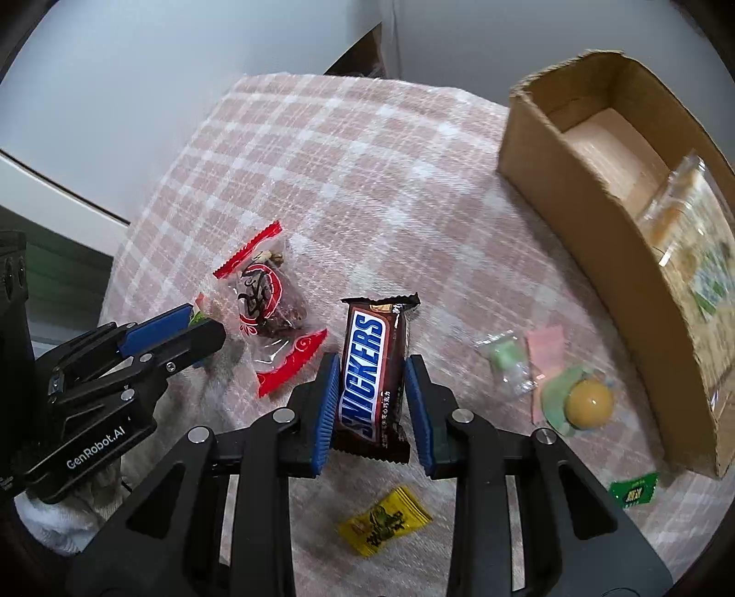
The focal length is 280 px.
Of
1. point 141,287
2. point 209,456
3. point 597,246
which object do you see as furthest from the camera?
point 141,287

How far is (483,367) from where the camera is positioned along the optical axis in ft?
0.429

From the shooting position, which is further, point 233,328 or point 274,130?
point 274,130

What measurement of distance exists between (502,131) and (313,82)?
0.552ft

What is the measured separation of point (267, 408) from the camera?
0.482 ft

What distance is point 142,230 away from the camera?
215 mm

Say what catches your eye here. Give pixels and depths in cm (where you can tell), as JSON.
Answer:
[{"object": "green sachet", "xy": [634, 489]}, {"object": "large clear packet", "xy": [689, 238]}, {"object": "yellow sachet", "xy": [383, 521], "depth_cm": 11.3}, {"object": "yellow ball sweet", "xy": [588, 399], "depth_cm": 10.1}, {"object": "green candy", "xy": [502, 356], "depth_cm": 12.7}, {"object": "open cardboard box", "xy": [573, 193], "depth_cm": 9.6}]

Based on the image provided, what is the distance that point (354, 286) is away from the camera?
15.4 centimetres

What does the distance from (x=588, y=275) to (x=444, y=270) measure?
85mm

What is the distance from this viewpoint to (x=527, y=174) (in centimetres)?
12.3

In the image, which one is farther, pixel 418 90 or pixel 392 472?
pixel 418 90

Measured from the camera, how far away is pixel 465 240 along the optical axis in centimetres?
14.6

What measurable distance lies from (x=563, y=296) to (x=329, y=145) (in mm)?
177

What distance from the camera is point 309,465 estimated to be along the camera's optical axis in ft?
0.208

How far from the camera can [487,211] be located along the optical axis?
147 millimetres

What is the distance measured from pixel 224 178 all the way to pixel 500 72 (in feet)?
1.964

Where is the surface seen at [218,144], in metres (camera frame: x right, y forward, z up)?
(-0.140, 0.213, 0.136)

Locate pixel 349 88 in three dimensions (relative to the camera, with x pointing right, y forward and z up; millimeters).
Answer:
(-16, 189, 165)
